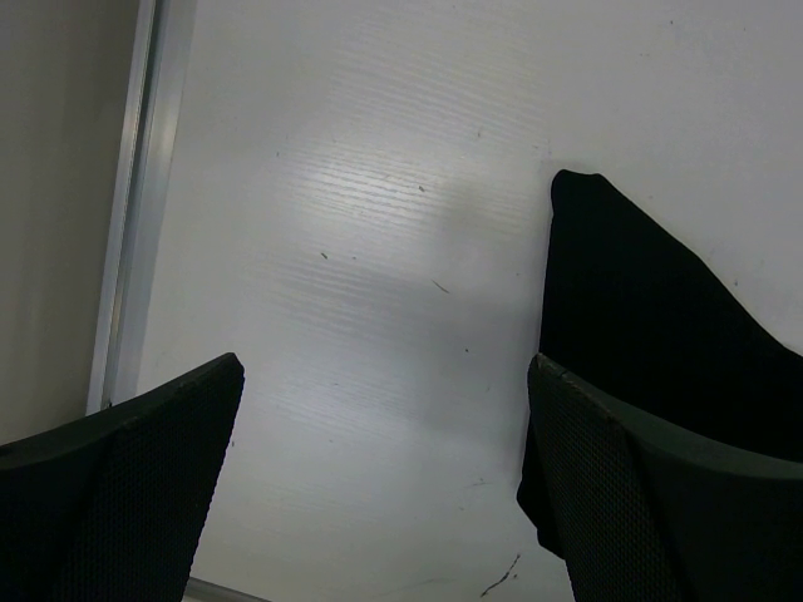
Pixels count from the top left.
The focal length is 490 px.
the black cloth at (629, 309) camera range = 28.0 centimetres
